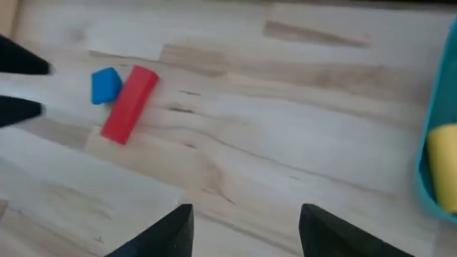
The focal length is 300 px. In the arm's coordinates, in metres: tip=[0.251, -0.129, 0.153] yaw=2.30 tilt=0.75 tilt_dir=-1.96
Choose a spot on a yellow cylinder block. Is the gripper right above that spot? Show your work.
Yellow cylinder block: pixel (456, 162)
Where the gripper would land: (306, 242)
Error right in the image ≈ 0.108 m
Error up in the image ≈ 0.049 m
Image right, in the arm's axes = (cos(yaw), sin(yaw)) = (cos(2.30), sin(2.30)) = (-0.666, 0.746)
Image up, in the arm's axes = (-sin(yaw), cos(yaw)) = (-0.746, -0.666)
Move = error right · image right + error up · image up = 0.108 · (-0.666, 0.746) + 0.049 · (-0.746, -0.666) = (-0.108, 0.048) m
New position = tip + move = (0.251, -0.129) + (-0.108, 0.048) = (0.143, -0.081) m
Distance to move = √((-0.108)² + 0.048²) = 0.118 m
Lined up (within 0.02 m)? 0.118 ≥ 0.02, so no
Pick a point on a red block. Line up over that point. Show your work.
Red block: pixel (139, 83)
Where the gripper would land: (306, 242)
Error right in the image ≈ -0.164 m
Error up in the image ≈ 0.176 m
Image right, in the arm's axes = (cos(yaw), sin(yaw)) = (cos(2.30), sin(2.30)) = (-0.666, 0.746)
Image up, in the arm's axes = (-sin(yaw), cos(yaw)) = (-0.746, -0.666)
Move = error right · image right + error up · image up = -0.164 · (-0.666, 0.746) + 0.176 · (-0.746, -0.666) = (-0.022, -0.240) m
New position = tip + move = (0.251, -0.129) + (-0.022, -0.240) = (0.229, -0.369) m
Distance to move = √((-0.022)² + (-0.240)²) = 0.241 m
Lined up to begin with (within 0.02 m)? 0.241 ≥ 0.02, so no
